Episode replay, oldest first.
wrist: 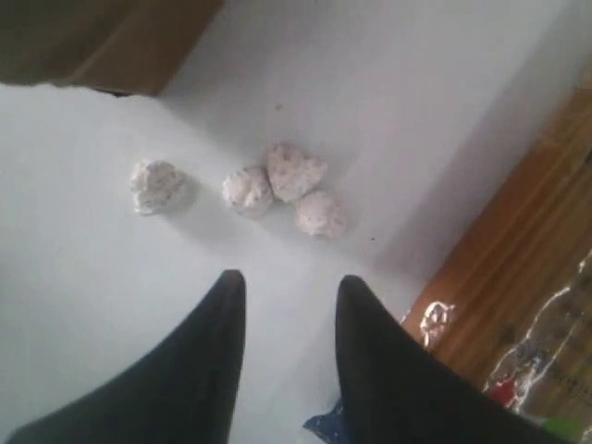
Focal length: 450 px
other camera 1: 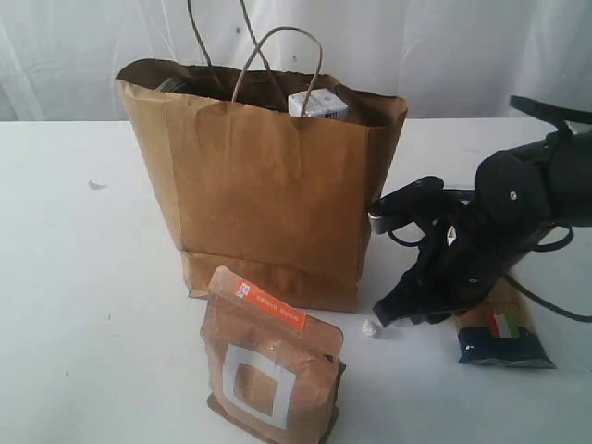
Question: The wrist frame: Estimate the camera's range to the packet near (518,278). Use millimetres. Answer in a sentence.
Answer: The packet near (518,278) sits 145 millimeters from the camera.

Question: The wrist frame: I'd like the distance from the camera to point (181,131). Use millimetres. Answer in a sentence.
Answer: The camera depth at point (181,131) is 159 millimeters.

